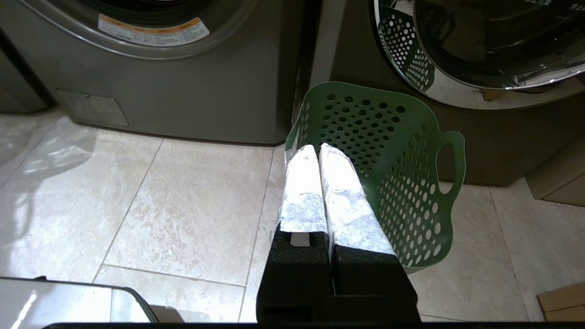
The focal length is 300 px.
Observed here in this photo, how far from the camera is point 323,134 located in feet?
2.614

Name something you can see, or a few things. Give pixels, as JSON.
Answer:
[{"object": "basket", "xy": [401, 150]}]
